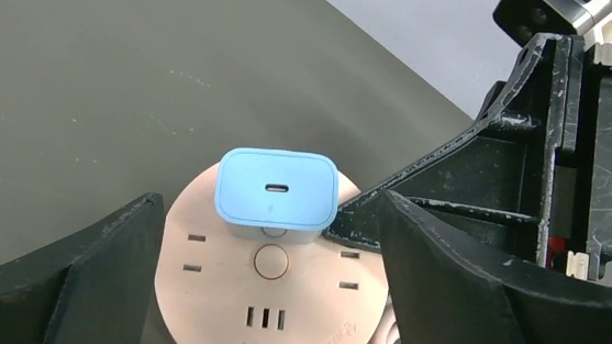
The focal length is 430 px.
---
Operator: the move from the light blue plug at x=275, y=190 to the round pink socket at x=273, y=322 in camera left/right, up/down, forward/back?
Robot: 0.1 cm left / 5.1 cm down / 1.0 cm forward
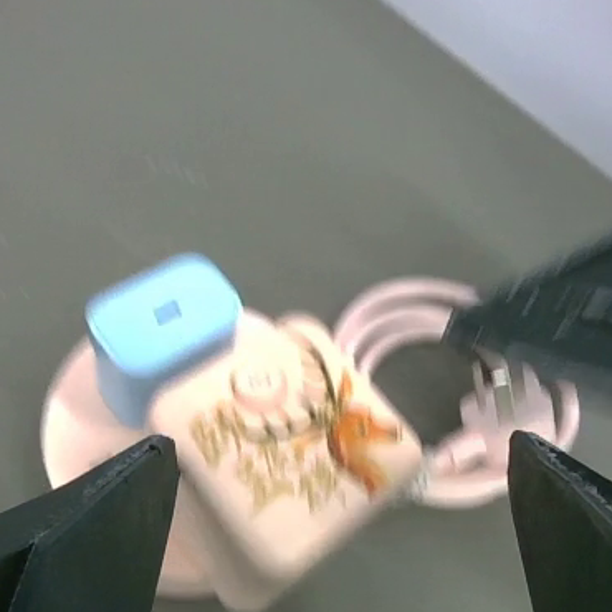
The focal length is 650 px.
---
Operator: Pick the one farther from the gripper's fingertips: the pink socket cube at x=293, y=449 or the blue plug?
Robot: the blue plug
